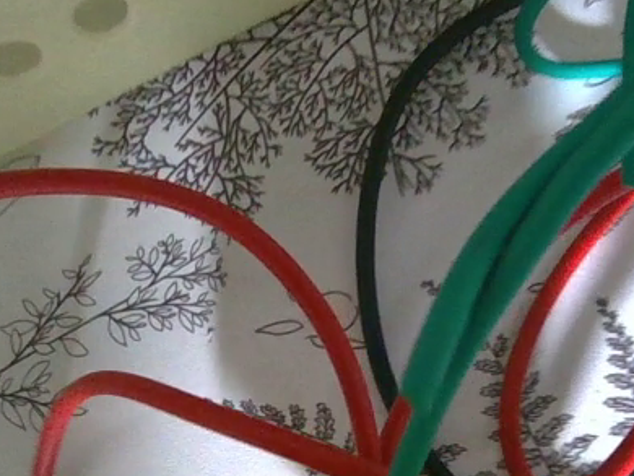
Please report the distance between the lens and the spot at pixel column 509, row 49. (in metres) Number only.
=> 0.11
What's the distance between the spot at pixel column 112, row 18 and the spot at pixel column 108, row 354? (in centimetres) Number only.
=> 5
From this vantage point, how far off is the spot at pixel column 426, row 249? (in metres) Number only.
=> 0.11
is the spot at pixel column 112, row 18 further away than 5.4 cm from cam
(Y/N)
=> Y
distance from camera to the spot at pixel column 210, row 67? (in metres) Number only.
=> 0.12
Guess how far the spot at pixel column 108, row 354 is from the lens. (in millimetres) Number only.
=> 110
